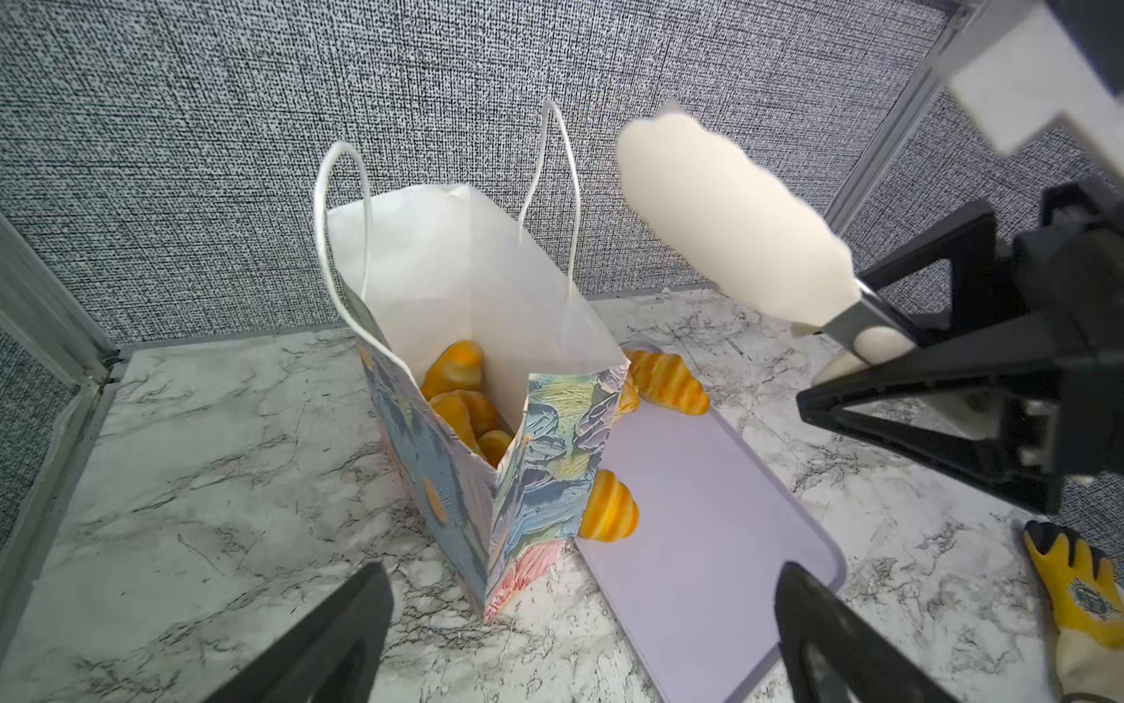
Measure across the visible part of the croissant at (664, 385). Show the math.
Actual size ~ 7.0 cm
Edges: (659, 404), (675, 354)
Apparent size = sqrt((675 - 659)**2 + (404 - 354)**2) = 52 px
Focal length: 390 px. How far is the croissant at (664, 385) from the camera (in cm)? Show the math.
Distance from the camera = focal length * actual size / apparent size = 390 * 7.0 / 52 = 52.5 cm
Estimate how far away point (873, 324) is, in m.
0.137
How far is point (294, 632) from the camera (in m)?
0.071
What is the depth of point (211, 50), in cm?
35.4
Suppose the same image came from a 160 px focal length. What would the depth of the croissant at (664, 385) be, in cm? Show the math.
Distance from the camera = focal length * actual size / apparent size = 160 * 7.0 / 52 = 21.5 cm
